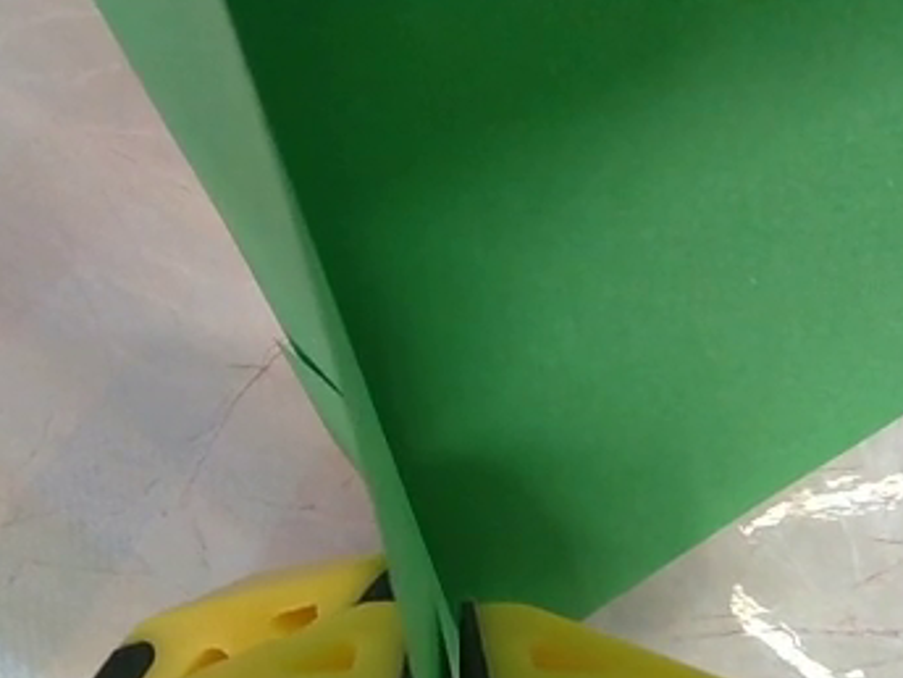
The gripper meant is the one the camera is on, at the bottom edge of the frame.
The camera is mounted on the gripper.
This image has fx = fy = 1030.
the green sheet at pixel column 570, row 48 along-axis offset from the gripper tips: 28 millimeters.
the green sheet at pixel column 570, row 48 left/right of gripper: Right.
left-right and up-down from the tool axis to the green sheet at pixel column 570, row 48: Right by 12 millimeters, then up by 48 millimeters.
